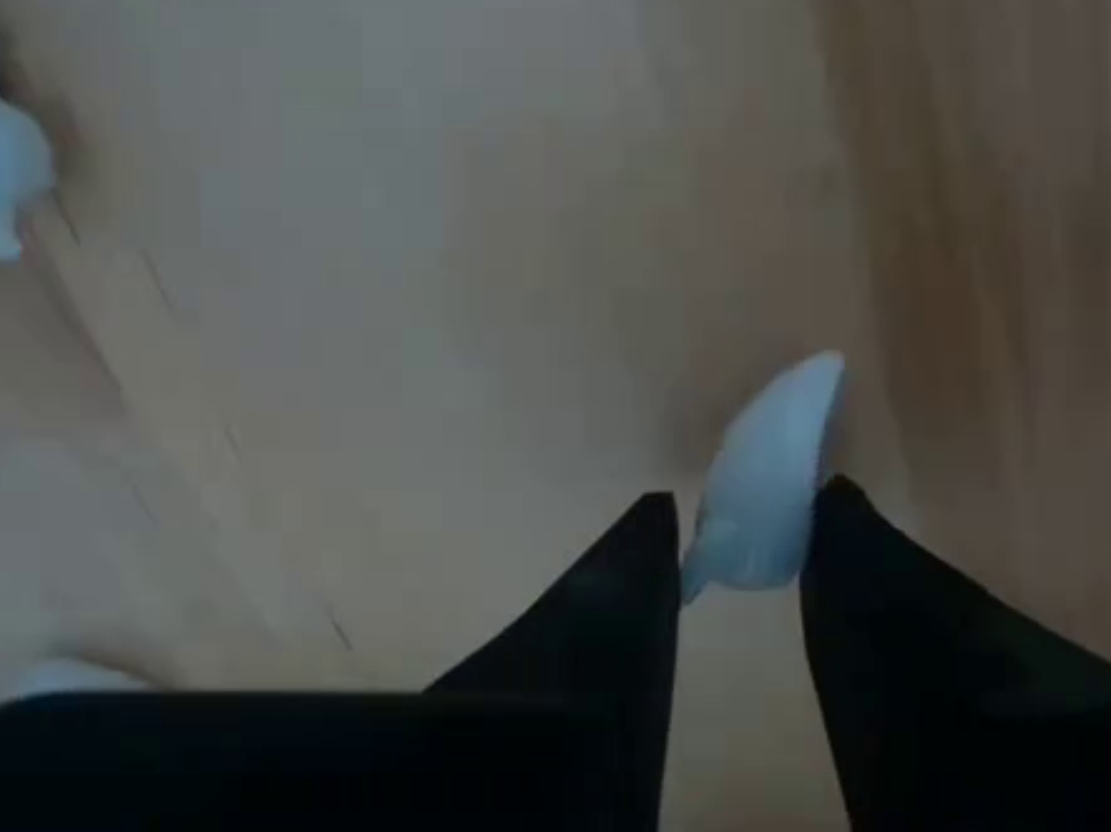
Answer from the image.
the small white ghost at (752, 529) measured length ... 3 centimetres
